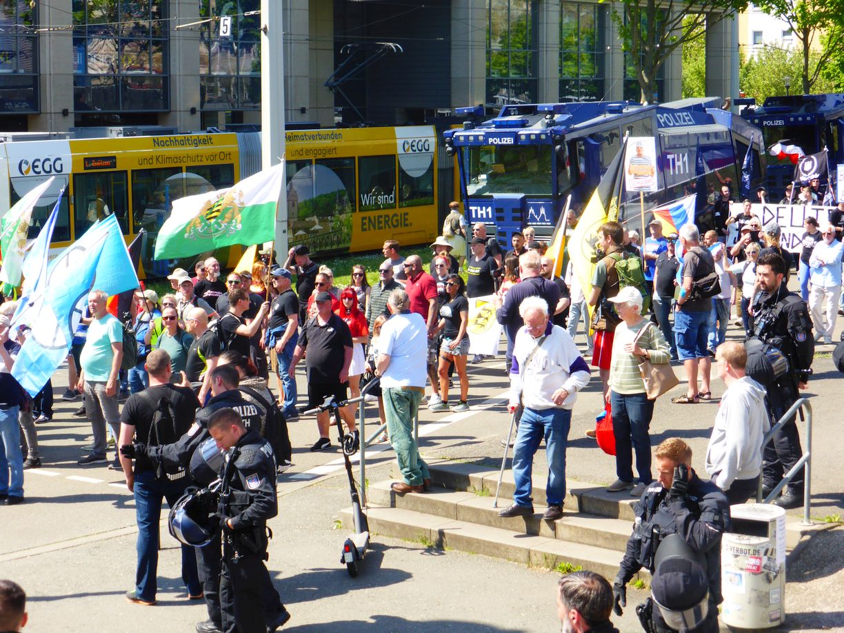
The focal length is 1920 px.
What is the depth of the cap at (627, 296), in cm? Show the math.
Edge pixels: (607, 300), (642, 307)
Actual size ≈ 27.5 cm
Size in the image = √((642 − 607)² + (307 − 300)²) = 36 px
Distance = focal length × actual size ÷ size in the image = 1920 × 27.5 ÷ 36 = 1466.7 cm
